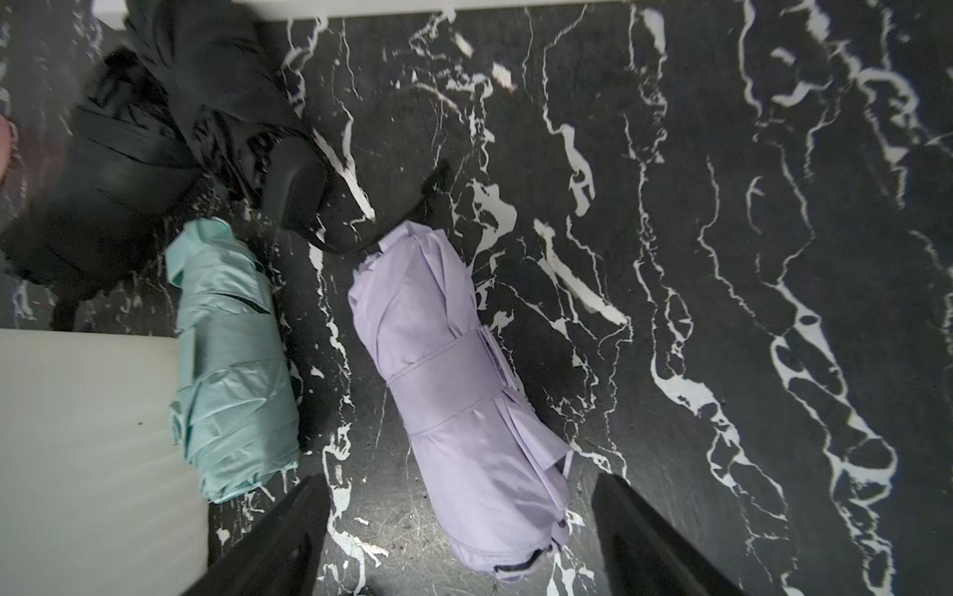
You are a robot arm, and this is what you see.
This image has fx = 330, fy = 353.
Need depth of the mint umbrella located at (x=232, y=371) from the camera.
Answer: ~7.5 in
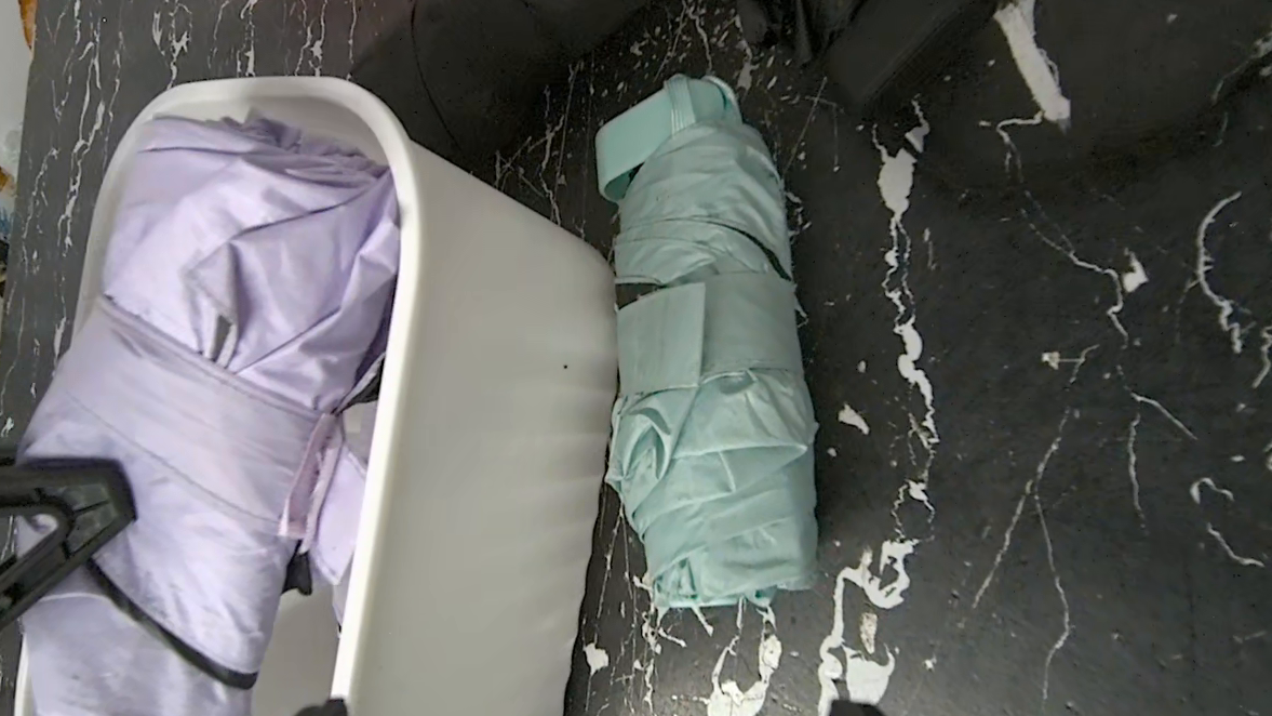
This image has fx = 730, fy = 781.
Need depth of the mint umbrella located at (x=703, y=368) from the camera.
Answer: ~8.7 in
